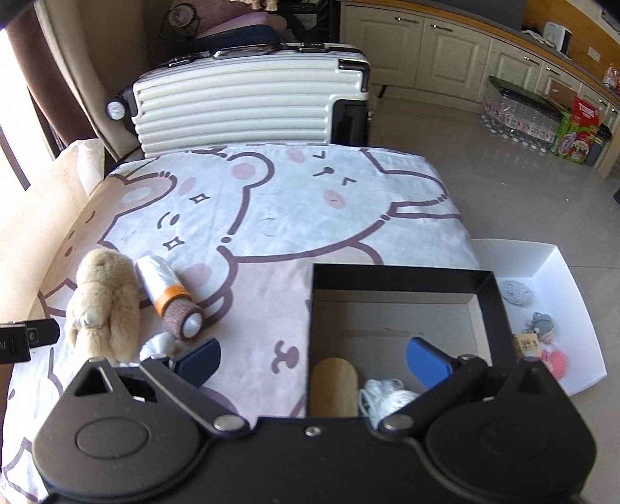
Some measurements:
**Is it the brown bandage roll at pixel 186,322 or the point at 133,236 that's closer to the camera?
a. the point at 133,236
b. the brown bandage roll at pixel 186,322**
b. the brown bandage roll at pixel 186,322

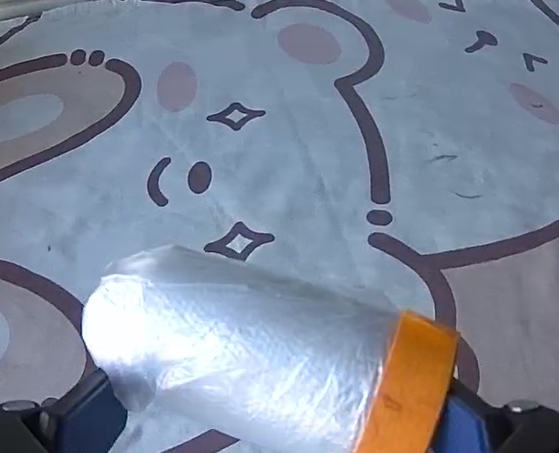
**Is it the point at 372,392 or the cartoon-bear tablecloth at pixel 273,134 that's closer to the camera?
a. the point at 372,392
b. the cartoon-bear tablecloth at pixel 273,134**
a. the point at 372,392

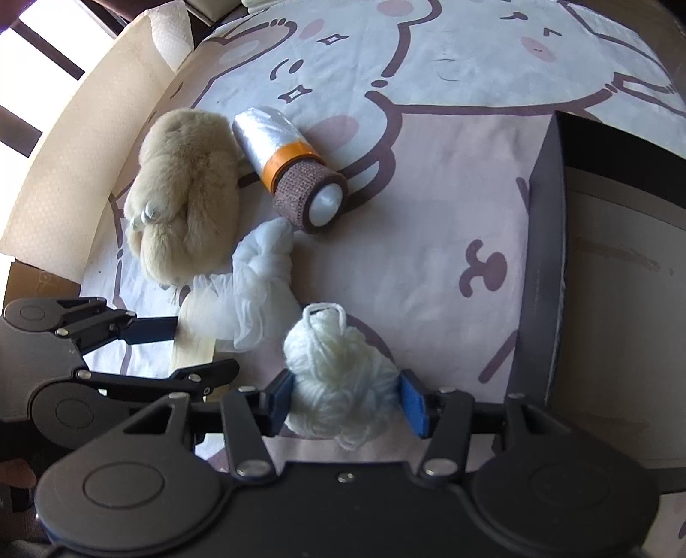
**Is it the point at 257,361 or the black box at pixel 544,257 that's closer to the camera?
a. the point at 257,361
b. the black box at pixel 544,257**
b. the black box at pixel 544,257

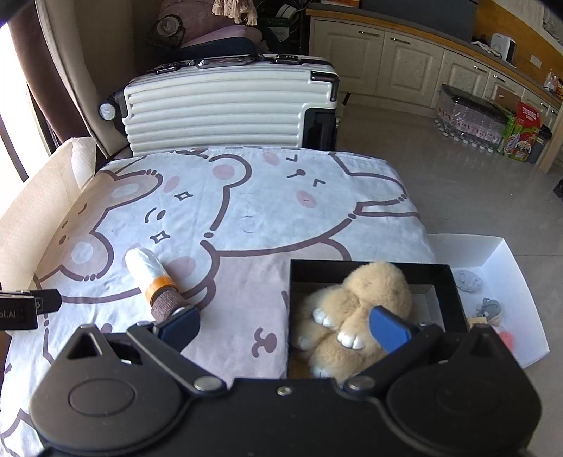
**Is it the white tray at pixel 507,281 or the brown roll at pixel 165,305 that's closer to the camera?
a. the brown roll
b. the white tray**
a. the brown roll

